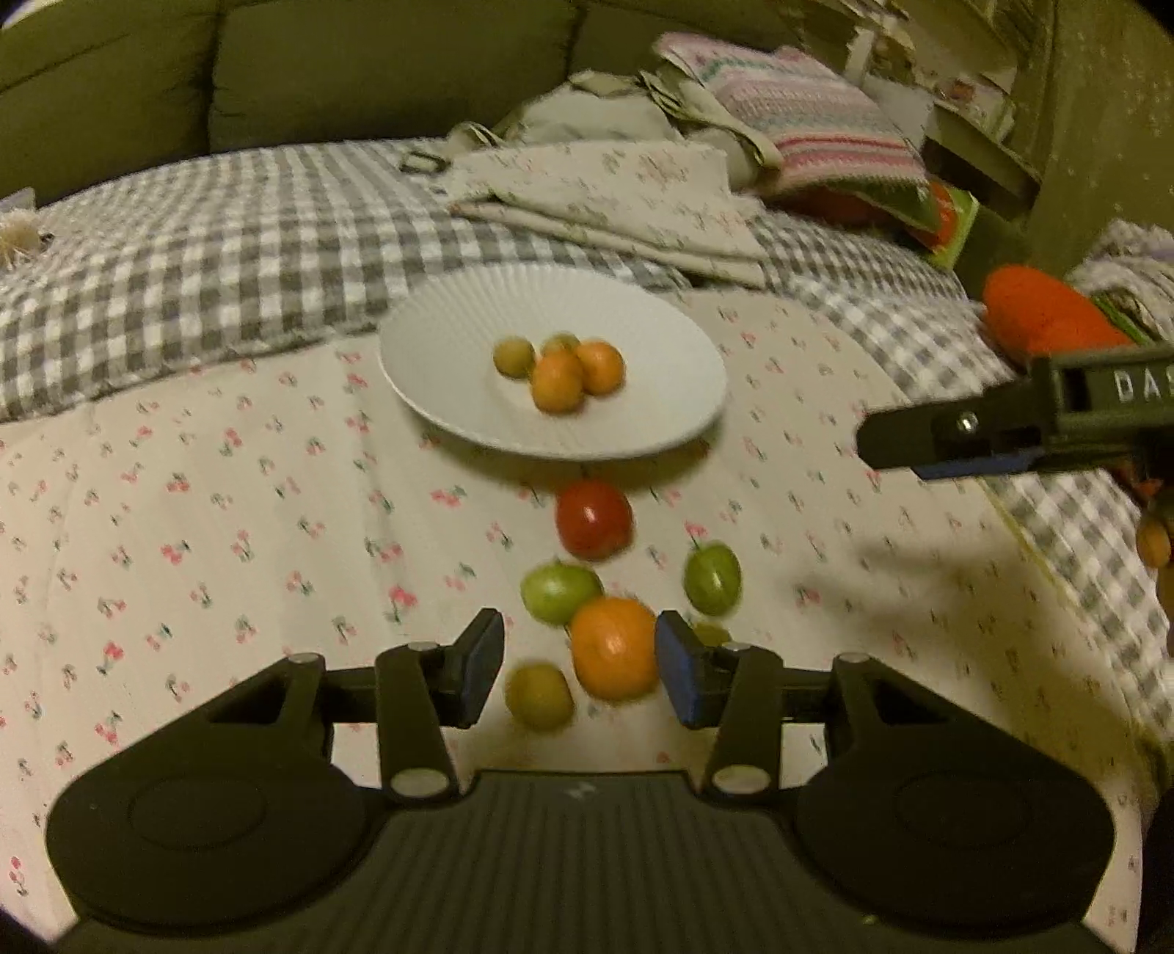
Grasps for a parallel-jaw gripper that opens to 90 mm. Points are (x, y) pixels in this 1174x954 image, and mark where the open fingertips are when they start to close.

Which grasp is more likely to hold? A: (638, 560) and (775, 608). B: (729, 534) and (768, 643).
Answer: A

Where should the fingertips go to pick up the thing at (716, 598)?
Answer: [[661, 583], [751, 588]]

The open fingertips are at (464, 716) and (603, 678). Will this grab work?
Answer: Yes

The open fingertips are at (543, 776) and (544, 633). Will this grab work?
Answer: Yes

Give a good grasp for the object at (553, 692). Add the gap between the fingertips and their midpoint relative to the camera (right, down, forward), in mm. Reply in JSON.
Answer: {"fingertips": [[479, 684], [598, 716]], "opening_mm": 49, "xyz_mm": [-16, 82, 204]}

